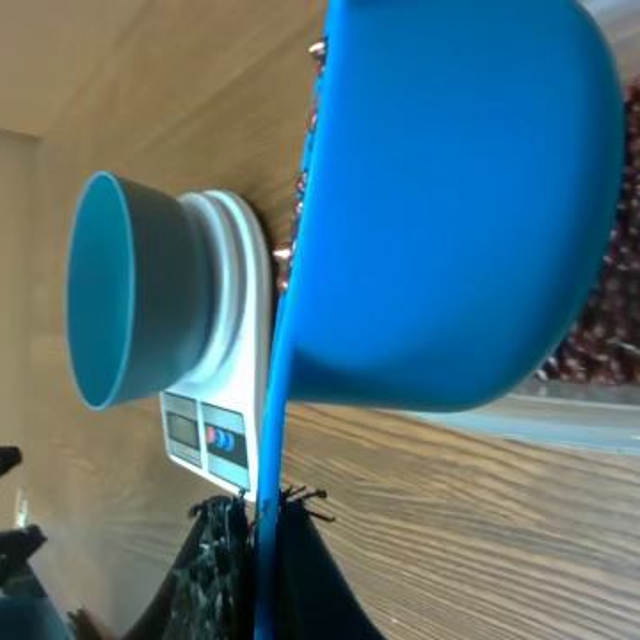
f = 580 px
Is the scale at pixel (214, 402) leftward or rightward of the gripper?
left
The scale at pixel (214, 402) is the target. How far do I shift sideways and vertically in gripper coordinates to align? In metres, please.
left 0.044 / down 0.163
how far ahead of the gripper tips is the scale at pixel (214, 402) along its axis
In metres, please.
0.290
